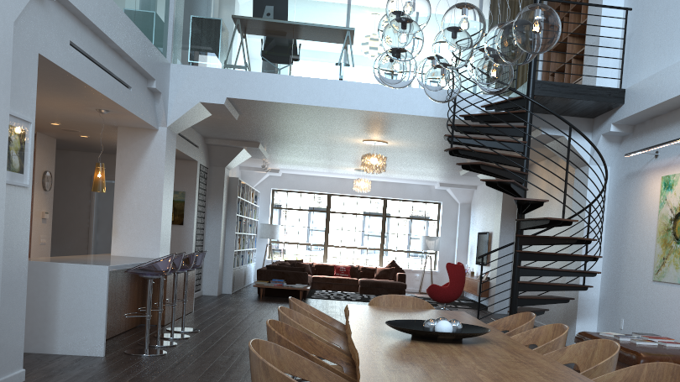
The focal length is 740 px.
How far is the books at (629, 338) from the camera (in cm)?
768.7
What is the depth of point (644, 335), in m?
8.064
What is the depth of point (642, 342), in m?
7.415
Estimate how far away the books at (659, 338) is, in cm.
776.7
